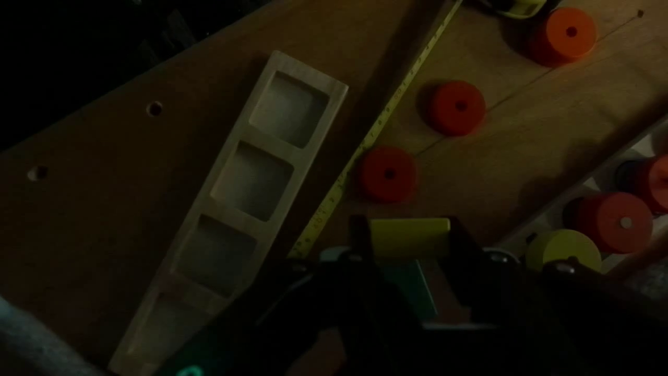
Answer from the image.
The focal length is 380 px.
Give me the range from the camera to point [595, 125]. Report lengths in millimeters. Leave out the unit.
268
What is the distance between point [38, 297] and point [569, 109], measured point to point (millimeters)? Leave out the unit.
367
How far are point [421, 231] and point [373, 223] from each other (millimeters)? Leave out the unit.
19
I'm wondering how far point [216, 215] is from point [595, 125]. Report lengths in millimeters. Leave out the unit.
264
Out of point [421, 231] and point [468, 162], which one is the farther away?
point [468, 162]
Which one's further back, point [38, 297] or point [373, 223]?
point [38, 297]
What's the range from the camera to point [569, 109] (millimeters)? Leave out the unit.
269
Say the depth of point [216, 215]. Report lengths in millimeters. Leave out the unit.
232
